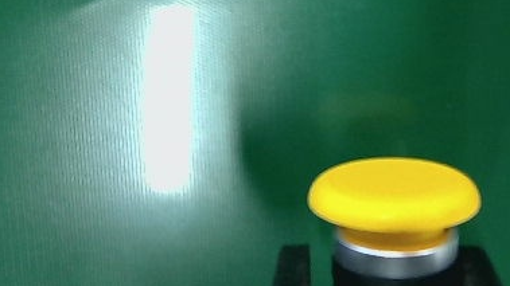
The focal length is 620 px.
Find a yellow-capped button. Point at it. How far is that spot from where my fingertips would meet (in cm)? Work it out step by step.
Where the fingertips would meet: at (390, 281), depth: about 16.0 cm
Yellow-capped button: at (388, 203), depth: about 14.2 cm
Forward = object depth - fingertip depth = 14.2 - 16.0 = -1.8 cm
Right of the fingertips: about -0.2 cm
Down from the fingertips: about -2.5 cm
Total distance = sqrt(forward^2 + right^2 + down^2) = sqrt((-1.8)^2 + (-0.2)^2 + (-2.5)^2) = 3.1 cm
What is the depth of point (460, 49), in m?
0.179
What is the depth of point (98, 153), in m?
0.181
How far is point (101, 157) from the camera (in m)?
0.181
